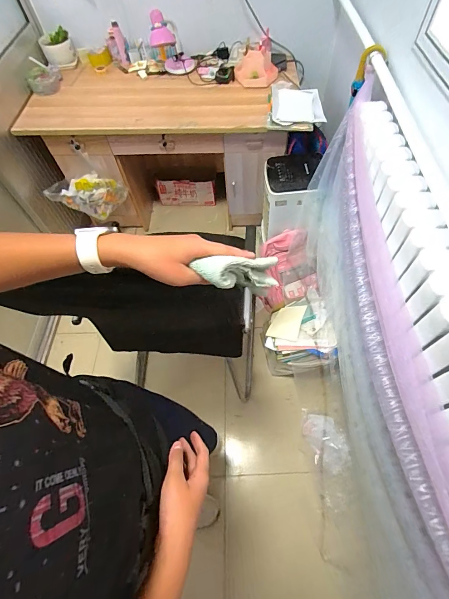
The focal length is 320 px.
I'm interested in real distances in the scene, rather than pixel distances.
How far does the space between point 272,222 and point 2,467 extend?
1.337 metres

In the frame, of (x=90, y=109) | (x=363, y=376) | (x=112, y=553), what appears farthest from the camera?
(x=90, y=109)

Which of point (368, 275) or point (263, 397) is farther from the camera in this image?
point (263, 397)

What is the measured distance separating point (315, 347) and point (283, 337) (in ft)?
0.433

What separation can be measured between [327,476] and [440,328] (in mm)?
891

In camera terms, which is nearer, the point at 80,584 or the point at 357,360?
the point at 80,584

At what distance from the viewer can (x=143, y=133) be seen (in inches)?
50.12

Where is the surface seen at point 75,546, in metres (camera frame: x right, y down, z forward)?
(-0.100, 0.167, 0.252)

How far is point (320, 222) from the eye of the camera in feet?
4.308

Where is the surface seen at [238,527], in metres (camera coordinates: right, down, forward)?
(0.062, 0.821, 1.289)

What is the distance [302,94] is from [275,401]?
4.403 ft

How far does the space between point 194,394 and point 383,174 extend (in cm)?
116.9

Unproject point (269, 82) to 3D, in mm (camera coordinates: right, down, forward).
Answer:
(205, -982, 1341)

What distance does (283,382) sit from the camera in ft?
4.871

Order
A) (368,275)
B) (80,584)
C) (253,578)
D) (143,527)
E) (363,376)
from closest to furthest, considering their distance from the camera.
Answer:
(80,584) → (143,527) → (368,275) → (363,376) → (253,578)

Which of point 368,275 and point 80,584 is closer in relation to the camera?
point 80,584

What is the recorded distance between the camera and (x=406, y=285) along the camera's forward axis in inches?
28.74

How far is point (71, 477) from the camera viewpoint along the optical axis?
10.44 inches

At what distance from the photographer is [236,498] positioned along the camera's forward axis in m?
1.316

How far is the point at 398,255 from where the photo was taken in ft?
2.490

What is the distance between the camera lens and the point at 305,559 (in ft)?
3.971

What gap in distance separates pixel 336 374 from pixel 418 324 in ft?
2.155

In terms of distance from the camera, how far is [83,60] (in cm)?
153.0
